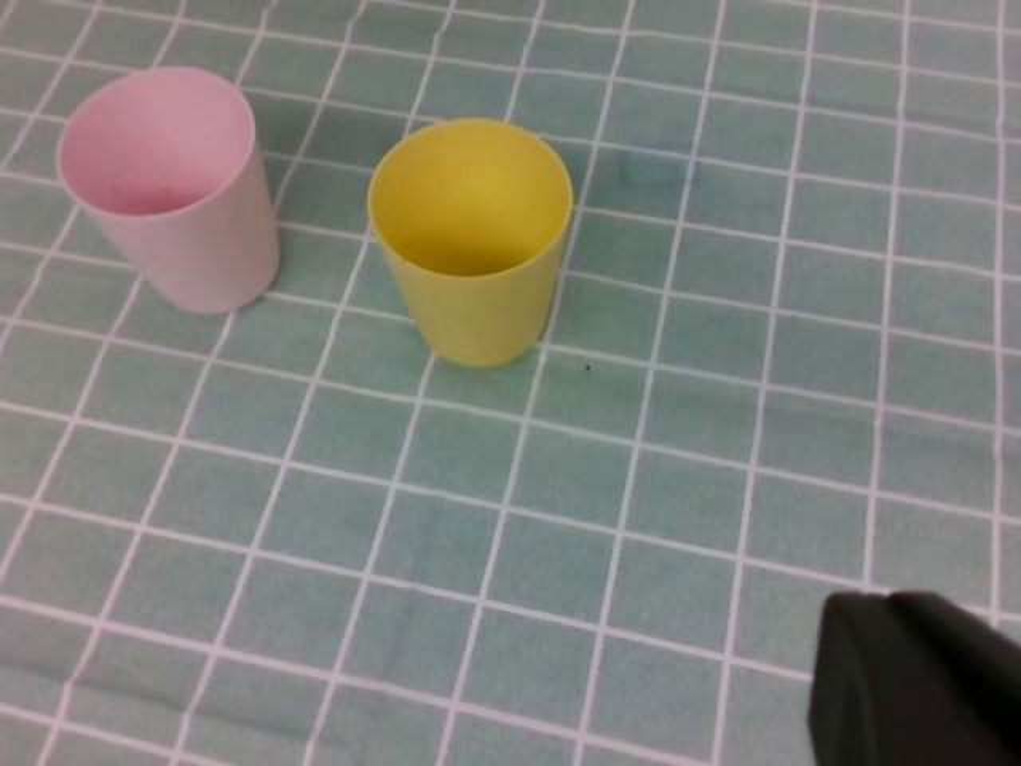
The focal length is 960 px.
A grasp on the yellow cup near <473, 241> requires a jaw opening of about 7.6 cm.
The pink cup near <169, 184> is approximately 7.4 cm in width.
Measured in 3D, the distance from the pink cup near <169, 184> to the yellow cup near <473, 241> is 13.9 cm.
